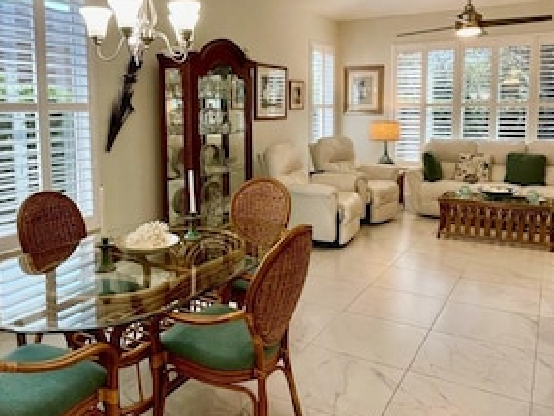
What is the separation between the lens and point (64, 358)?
5.31ft

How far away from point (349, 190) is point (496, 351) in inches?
113

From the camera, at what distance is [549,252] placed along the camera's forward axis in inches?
196

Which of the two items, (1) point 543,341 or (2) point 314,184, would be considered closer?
(1) point 543,341

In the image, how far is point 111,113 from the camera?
3577 millimetres

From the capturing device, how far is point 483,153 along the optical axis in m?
6.29

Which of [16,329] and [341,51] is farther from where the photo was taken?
[341,51]

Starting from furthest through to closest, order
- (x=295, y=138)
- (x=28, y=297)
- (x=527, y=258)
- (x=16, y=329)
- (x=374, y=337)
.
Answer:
(x=295, y=138) > (x=527, y=258) > (x=374, y=337) > (x=28, y=297) > (x=16, y=329)

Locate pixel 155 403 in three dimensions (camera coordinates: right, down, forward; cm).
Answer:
(-52, 81, 218)

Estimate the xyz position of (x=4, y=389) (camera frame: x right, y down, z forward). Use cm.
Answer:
(-94, 61, 172)

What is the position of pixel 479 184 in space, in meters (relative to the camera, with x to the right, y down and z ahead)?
(2.22, -0.30, 5.74)

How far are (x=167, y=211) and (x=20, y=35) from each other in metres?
1.80

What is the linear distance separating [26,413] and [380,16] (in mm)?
6685

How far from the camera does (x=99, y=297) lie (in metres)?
1.99

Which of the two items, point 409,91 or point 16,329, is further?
point 409,91

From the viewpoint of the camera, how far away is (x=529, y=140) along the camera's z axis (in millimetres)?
6482

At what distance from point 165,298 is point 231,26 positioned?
3.61 metres

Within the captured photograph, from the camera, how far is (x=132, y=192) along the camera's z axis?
153 inches

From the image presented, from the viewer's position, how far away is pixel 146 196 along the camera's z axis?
4.01 meters

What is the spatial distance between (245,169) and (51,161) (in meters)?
2.04

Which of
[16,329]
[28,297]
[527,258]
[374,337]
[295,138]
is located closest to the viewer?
[16,329]

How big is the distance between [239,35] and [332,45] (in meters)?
2.41

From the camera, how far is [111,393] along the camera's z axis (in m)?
1.89
